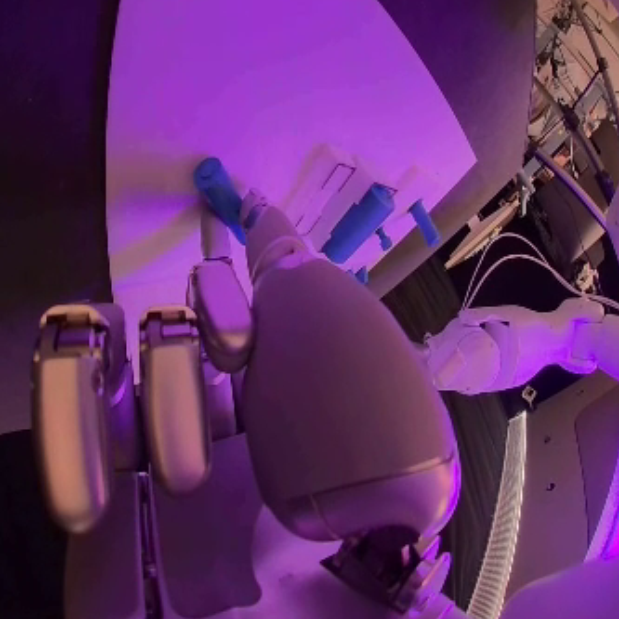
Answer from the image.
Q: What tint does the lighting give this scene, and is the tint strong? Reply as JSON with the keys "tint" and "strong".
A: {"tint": "purple", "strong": true}
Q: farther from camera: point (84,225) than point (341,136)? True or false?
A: False
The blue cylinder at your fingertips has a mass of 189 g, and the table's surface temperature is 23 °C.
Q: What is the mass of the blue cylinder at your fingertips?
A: The blue cylinder at your fingertips has a mass of 189 g.
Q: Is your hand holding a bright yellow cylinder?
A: No, the cylinder at your fingertips is blue.
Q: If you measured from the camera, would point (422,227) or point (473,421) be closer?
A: Point (422,227)
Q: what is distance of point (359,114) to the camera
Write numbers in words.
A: Twelve centimetres
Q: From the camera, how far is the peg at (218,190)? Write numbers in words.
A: Ten centimetres
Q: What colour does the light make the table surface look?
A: Purple
